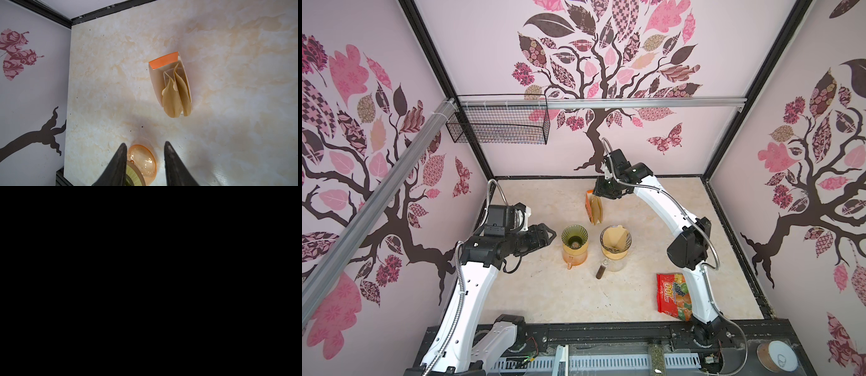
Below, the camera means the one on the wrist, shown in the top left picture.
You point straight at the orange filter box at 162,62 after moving 1.3 inches right and 1.7 inches up.
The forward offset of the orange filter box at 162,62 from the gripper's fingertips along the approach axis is 4.6 inches.
